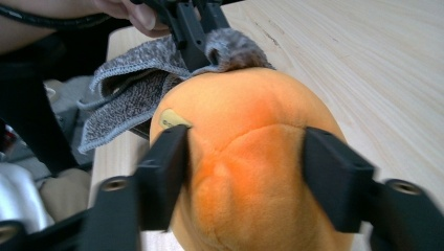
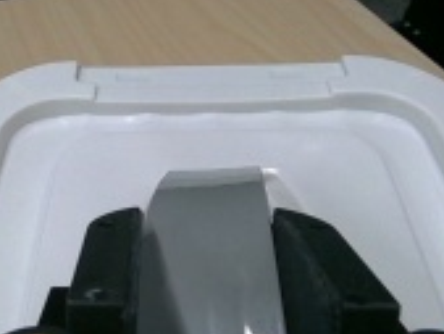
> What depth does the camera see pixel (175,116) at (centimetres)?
approximately 19 centimeters
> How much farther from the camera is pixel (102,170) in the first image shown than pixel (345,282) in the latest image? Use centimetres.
15 centimeters
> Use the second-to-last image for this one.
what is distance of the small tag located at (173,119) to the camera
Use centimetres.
approximately 10 centimeters
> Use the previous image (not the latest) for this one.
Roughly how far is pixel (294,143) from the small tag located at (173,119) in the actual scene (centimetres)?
approximately 5 centimeters
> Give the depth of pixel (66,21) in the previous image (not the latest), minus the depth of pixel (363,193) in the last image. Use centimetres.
6 centimeters
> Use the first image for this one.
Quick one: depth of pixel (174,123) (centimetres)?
approximately 10 centimeters
